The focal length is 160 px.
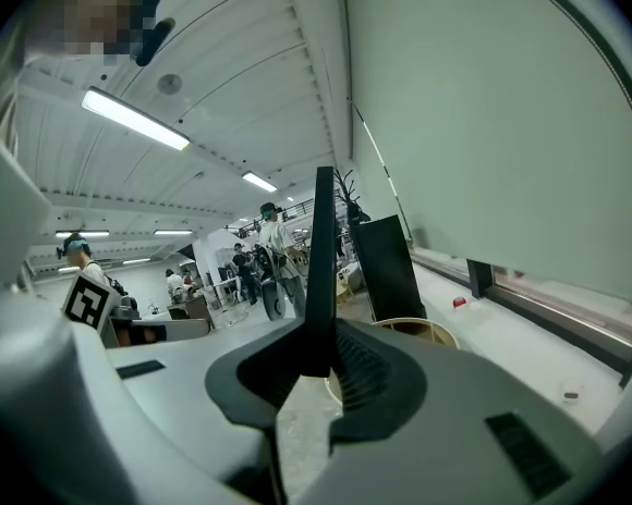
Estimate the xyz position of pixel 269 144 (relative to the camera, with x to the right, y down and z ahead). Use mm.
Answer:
(-810, -1834, 2429)

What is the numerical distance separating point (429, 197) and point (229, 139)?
8.715 feet

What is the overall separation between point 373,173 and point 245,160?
2.265 m

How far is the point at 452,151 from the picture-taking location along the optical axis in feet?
1.850

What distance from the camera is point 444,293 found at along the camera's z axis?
3.380 feet

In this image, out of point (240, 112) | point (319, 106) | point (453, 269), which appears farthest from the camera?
point (319, 106)

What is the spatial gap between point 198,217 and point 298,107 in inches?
150.23

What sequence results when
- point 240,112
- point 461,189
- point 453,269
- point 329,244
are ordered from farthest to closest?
point 240,112, point 453,269, point 461,189, point 329,244

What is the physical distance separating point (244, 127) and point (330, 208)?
2657 mm

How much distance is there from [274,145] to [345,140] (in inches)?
51.36

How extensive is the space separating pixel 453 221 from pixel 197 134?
288.7 cm

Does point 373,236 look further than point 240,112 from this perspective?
No

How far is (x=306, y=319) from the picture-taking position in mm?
101

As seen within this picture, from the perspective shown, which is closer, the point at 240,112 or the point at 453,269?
the point at 453,269

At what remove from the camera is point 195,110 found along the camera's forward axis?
124.7cm

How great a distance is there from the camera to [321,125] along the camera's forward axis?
232.6 cm

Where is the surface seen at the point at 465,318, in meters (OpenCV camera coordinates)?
(0.778, 0.364, 0.654)

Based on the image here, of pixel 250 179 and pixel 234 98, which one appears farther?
pixel 250 179

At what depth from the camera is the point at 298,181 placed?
4357 millimetres

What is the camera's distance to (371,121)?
4.433 feet

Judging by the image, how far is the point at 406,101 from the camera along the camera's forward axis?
26.81 inches

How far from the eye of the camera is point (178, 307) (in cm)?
282.3

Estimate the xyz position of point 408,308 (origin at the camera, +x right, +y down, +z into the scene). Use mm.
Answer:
(756, 477, 1229)
